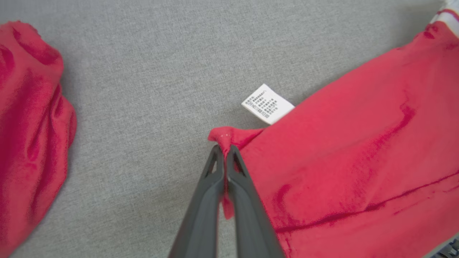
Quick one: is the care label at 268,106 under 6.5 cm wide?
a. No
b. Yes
b
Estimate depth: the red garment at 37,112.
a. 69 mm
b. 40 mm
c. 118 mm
c
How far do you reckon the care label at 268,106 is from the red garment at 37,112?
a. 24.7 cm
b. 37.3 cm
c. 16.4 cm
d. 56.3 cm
c
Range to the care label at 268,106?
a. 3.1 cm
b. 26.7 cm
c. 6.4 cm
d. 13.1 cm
d
